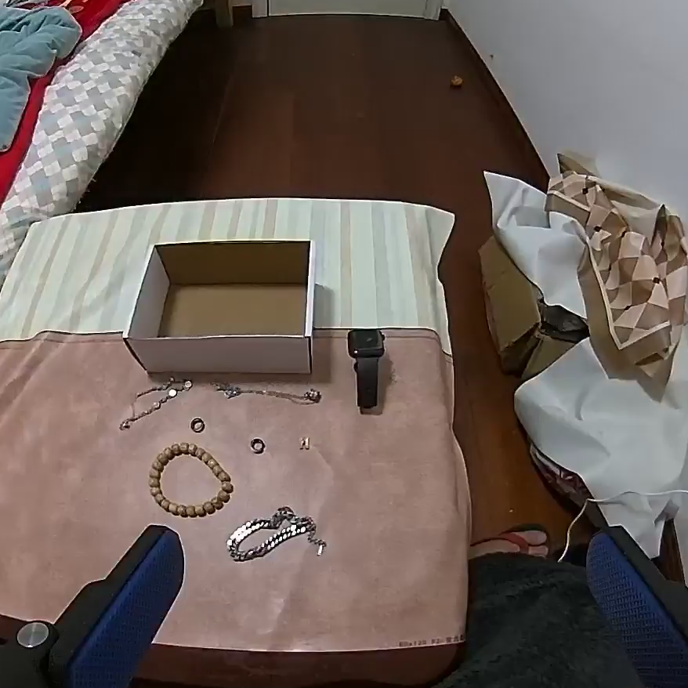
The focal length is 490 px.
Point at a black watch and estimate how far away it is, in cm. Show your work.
Pixel: (364, 342)
Endpoints: (366, 329), (366, 410)
Span in the image = 410 - 329 = 81 px
Real span ≈ 7.4 cm
Depth = focal length × real span / span in the image = 490 × 7.4 / 81 = 44.8 cm
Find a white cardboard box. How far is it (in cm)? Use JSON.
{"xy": [216, 306], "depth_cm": 48.4}
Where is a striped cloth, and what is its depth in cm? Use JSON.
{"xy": [77, 274], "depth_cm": 48.9}
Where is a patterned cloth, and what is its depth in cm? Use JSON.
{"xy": [90, 97], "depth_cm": 64.0}
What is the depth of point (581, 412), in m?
0.788
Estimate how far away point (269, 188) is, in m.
1.162
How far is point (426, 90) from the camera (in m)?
1.470
